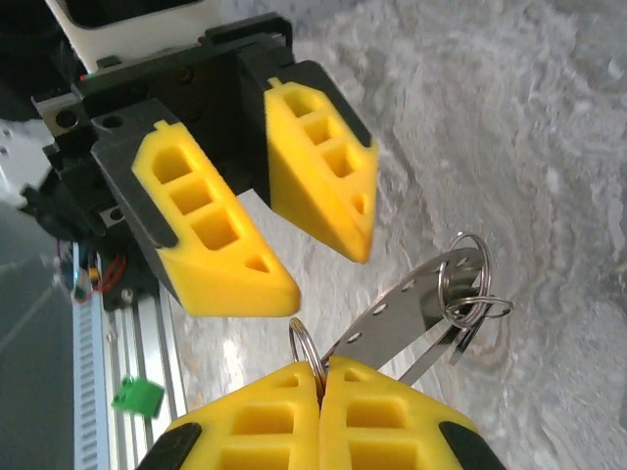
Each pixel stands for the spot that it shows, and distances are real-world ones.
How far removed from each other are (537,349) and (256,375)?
0.265 m

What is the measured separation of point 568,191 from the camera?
0.398 meters

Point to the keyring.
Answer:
[306, 351]

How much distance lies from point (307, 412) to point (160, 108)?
0.098m

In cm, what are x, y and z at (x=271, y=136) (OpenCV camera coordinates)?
(-1.5, -3.5, 13.4)

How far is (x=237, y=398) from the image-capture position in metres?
0.073

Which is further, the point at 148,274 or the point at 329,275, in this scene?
the point at 148,274

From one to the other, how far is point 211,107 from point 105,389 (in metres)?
0.404

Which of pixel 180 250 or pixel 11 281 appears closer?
pixel 180 250

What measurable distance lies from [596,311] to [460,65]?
354 mm

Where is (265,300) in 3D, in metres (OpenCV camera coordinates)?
(-0.014, 0.018, 0.105)

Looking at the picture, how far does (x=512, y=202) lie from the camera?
0.407 meters

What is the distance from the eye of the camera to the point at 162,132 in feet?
0.366

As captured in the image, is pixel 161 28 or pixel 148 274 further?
pixel 148 274

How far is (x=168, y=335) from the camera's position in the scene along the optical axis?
43.3 cm

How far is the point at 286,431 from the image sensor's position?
0.237 feet

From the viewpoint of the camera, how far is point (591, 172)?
40.1cm

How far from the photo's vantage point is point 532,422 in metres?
0.313
